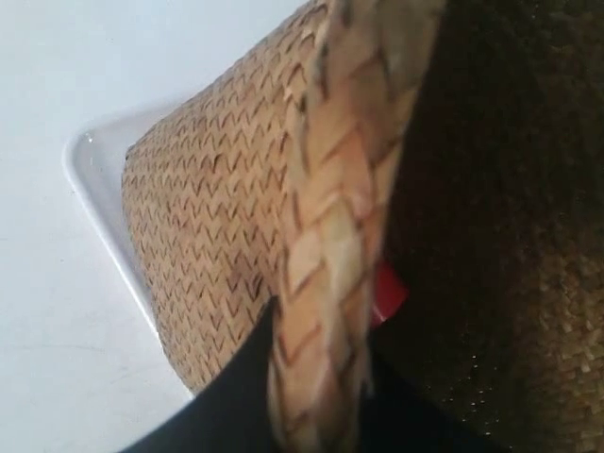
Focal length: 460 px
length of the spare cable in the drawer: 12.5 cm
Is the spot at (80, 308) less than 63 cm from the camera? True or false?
True.
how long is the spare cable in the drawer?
the spare cable in the drawer is 12.5 cm long.
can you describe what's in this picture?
a tan woven basket takes up most of the view, with its braided rim or handle running up the middle very close to the camera. something small and red shows just behind the braid, and a pale clear or white edge with a rounded corner sticks out past the basket on the left. the surface on the left is plain and whitish.
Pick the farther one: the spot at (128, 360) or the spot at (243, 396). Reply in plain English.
It's the spot at (128, 360).
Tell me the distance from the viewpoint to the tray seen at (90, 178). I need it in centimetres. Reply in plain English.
About 31.1 cm.
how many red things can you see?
just one
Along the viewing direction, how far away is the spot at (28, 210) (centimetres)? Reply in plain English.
The depth is 29.4 cm.
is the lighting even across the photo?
no, the left side is bright while the right side and bottom are pretty dark.
